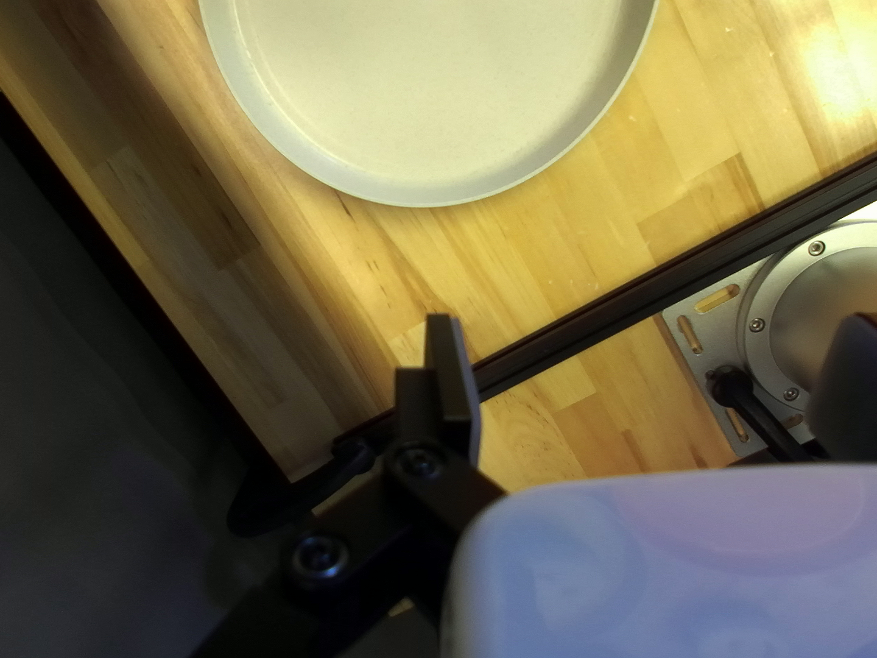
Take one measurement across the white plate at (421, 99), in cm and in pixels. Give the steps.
True size ~ 21.2 cm
Opposite edges: (239, 103), (609, 103)
Apparent size = 609 - 239 = 370 px
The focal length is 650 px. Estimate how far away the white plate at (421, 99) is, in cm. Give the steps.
Depth = focal length * true size / apparent size = 650 * 21.2 / 370 = 37.2 cm
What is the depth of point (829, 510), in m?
0.074
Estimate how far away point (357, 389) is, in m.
0.453
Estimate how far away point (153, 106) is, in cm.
39.7
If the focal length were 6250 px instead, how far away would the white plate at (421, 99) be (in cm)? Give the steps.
Depth = focal length * true size / apparent size = 6250 * 21.2 / 370 = 358.1 cm
